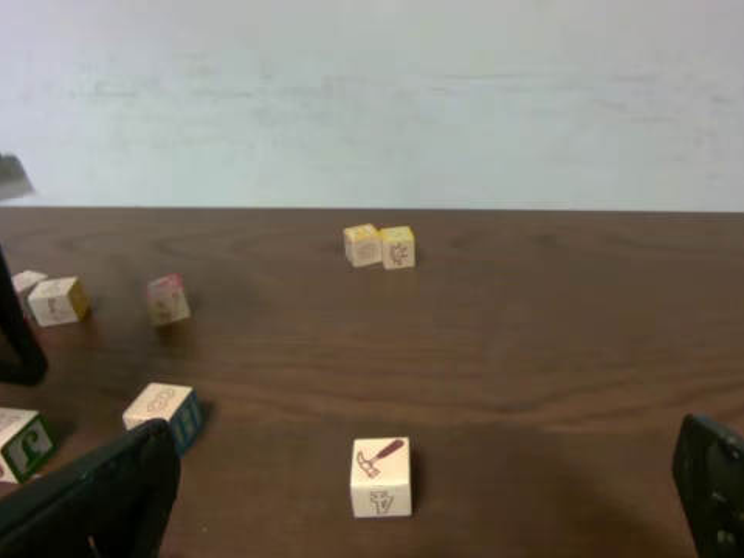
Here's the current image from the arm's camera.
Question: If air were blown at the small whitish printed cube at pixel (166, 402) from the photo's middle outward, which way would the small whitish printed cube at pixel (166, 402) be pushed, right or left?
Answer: Left.

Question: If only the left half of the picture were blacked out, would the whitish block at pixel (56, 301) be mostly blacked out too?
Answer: Yes.

